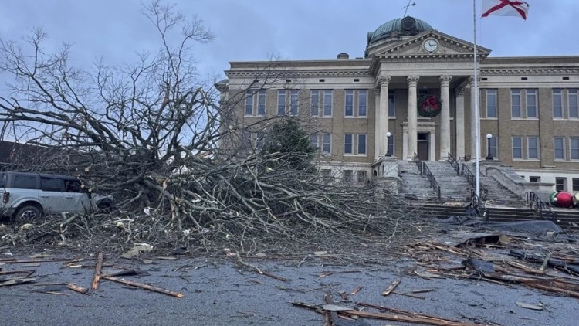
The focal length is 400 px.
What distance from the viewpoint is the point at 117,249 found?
7.97 m

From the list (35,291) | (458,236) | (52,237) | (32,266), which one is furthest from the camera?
(458,236)

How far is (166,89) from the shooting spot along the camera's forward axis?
13339 mm

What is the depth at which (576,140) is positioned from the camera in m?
37.2

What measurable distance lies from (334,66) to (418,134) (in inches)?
404

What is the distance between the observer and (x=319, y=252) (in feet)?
28.1

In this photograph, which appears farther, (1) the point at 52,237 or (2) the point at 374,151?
(2) the point at 374,151

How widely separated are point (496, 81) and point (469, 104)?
3.65m

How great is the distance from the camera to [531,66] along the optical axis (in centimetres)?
3753

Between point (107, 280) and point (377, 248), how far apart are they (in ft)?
19.5

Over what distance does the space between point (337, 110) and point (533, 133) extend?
17587 millimetres

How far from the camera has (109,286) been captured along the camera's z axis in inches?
206

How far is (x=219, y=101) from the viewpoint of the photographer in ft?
46.7

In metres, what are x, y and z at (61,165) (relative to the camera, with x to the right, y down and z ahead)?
(-7.41, 0.10, 12.65)

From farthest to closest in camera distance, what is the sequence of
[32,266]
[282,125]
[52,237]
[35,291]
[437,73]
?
[437,73]
[282,125]
[52,237]
[32,266]
[35,291]

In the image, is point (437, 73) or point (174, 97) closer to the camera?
point (174, 97)

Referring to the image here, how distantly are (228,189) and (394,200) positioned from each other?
6.60 m

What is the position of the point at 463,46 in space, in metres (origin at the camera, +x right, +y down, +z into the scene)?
(14.47, -9.65, 35.08)

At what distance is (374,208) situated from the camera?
41.9ft

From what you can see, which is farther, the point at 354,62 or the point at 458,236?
the point at 354,62

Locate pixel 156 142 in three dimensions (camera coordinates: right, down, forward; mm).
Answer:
(-4222, -632, 12503)

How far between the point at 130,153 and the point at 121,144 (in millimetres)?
595

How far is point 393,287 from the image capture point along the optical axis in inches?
227
